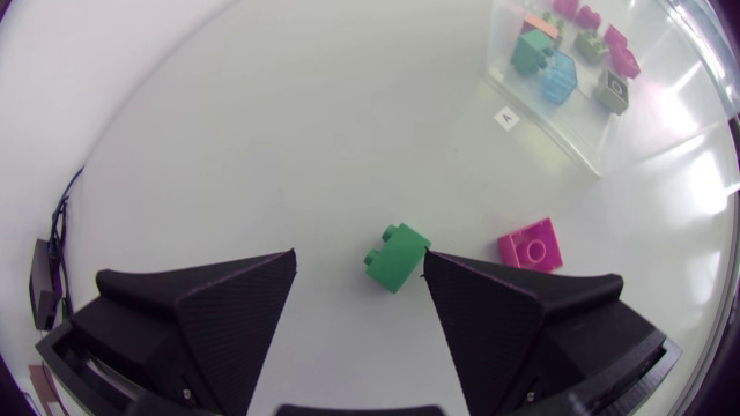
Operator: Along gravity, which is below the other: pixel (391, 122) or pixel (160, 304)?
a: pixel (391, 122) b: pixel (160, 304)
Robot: a
